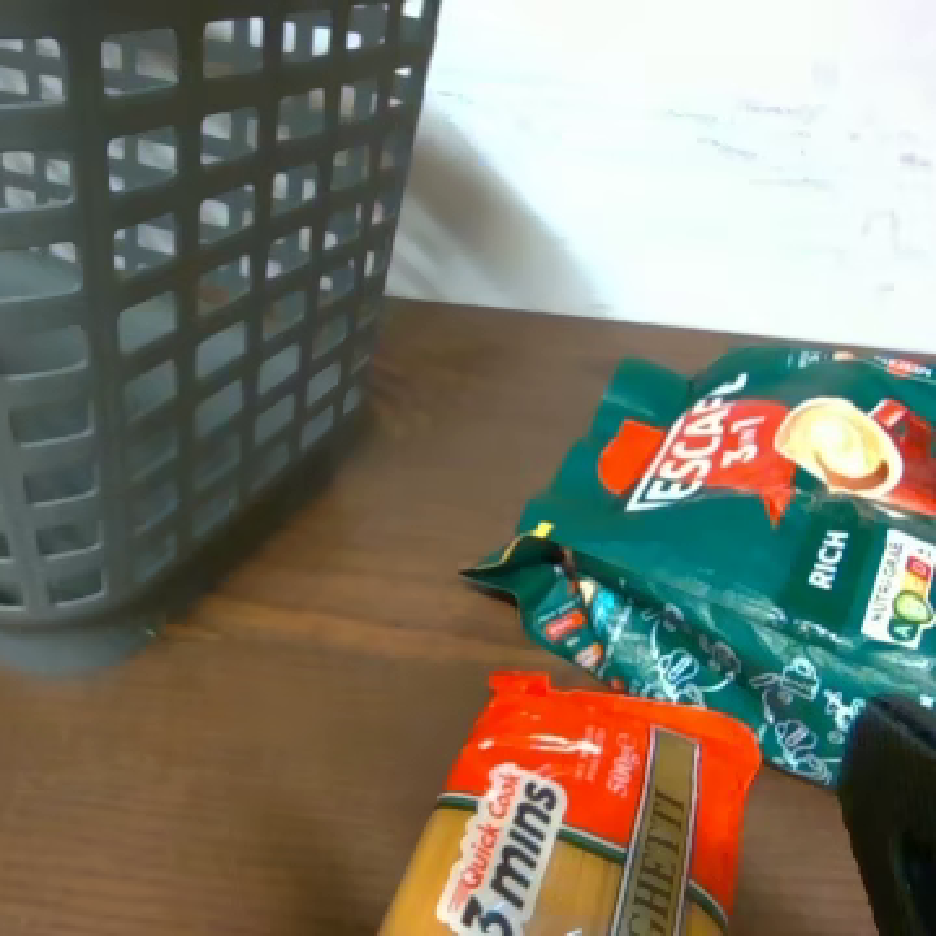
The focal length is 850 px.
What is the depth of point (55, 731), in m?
0.287
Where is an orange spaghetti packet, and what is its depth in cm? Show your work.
Pixel: (591, 833)
Opposite edges: (437, 800), (738, 856)
Apparent span = sqrt((738 - 437)**2 + (856 - 800)**2) = 306 px
Real span ~ 8.8 cm
Distance from the camera = focal length * real span / apparent span = 850 * 8.8 / 306 = 24.4 cm
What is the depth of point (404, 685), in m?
0.316
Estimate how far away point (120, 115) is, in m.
0.197
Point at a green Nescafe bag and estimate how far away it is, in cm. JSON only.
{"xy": [838, 557], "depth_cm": 28.6}
